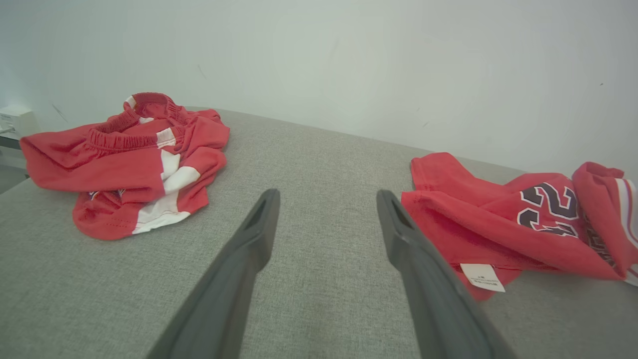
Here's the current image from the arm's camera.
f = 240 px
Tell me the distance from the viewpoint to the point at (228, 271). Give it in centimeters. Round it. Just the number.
7

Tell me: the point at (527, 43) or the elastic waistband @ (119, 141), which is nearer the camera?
elastic waistband @ (119, 141)

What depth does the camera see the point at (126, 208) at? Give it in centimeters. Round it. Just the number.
21

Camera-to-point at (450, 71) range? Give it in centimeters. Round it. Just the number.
55

